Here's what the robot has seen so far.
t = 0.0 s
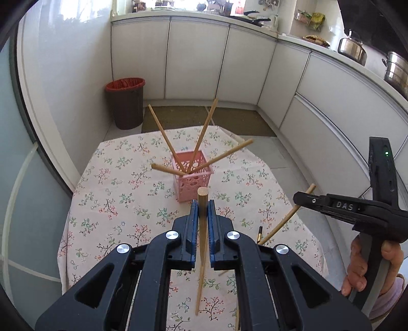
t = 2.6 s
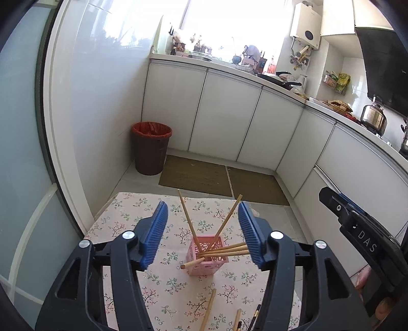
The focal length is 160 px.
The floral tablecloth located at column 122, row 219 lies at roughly 0.423 m from the camera.
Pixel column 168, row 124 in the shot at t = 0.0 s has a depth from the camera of 1.038 m.
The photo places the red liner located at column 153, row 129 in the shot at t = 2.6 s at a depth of 1.056 m.
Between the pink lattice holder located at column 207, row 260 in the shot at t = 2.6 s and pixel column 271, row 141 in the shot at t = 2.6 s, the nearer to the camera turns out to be the pink lattice holder located at column 207, row 260 in the shot at t = 2.6 s.
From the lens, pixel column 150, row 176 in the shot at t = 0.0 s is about 0.416 m away.
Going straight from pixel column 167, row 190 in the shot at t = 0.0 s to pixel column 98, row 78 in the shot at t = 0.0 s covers 0.826 m.
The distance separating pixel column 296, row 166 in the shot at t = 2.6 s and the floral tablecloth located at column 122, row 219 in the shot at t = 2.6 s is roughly 1.181 m.
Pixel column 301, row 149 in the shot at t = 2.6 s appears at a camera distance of 1.037 m.
